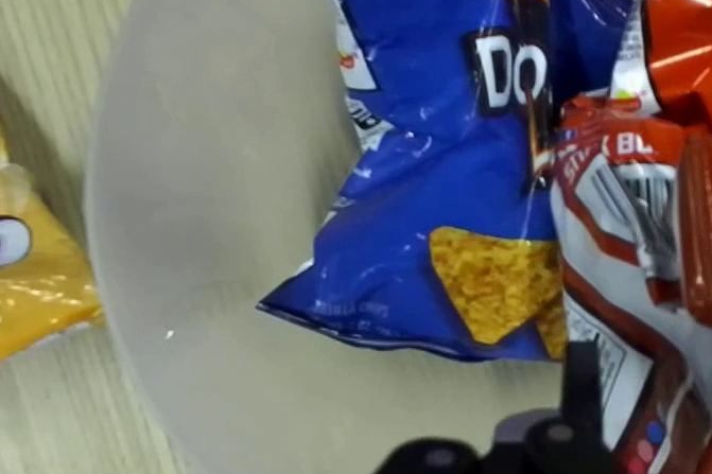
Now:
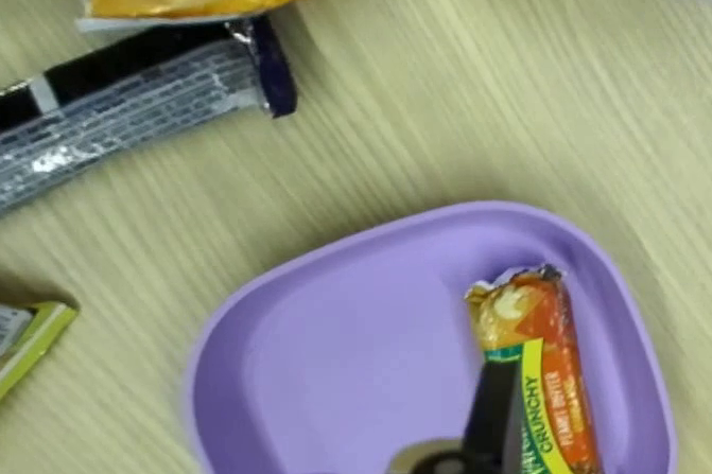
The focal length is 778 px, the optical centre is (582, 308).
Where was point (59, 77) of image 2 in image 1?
out of view
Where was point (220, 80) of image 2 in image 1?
out of view
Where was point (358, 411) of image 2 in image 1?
out of view
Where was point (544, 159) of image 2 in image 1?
out of view
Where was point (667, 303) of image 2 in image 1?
out of view
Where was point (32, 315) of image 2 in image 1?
out of view
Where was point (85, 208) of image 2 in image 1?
out of view
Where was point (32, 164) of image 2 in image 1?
out of view
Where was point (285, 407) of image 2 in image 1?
out of view
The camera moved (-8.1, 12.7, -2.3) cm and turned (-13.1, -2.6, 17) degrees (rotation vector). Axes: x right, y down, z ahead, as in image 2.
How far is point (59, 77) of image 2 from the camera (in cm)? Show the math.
Match in image 1: out of view, so can't triangulate
Estimated depth ≈ 26.8 cm
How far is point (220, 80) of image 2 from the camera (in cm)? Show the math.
Match in image 1: out of view, so can't triangulate
Estimated depth ≈ 28.0 cm
